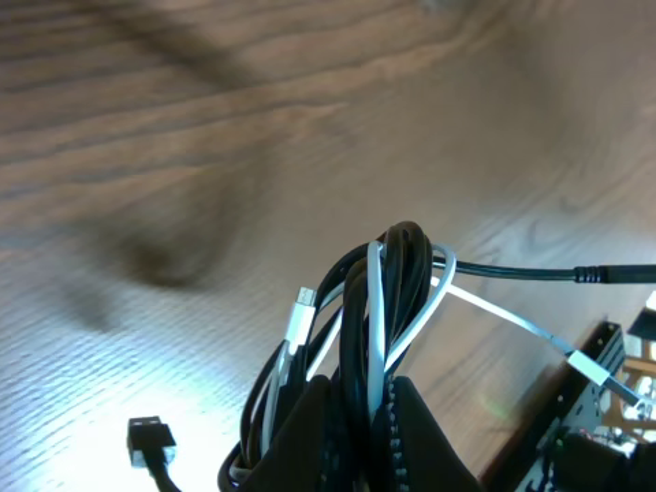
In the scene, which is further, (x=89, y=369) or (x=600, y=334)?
(x=600, y=334)

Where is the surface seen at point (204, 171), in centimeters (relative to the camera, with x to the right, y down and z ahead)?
(-6.7, -4.1, 24.8)

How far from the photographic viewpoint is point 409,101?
32.9 centimetres

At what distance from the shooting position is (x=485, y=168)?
388 mm

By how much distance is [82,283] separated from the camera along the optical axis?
22.0cm

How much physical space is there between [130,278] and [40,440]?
3.29 inches

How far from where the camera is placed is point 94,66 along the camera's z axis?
0.707ft

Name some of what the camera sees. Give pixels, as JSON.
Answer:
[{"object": "black plug", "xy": [151, 438]}, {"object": "cables", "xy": [377, 295]}]

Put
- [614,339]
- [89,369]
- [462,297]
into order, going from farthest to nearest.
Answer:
[614,339], [462,297], [89,369]

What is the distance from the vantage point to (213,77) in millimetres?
247

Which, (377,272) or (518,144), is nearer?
(377,272)

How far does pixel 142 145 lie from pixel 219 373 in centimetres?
13.2

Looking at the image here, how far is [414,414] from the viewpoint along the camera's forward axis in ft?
0.242

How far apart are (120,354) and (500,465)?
38.8 centimetres

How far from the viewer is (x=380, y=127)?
1.036ft

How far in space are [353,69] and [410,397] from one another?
263mm

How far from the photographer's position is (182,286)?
247 mm

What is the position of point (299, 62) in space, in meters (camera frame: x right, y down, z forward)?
(-0.017, -0.113, 0.275)
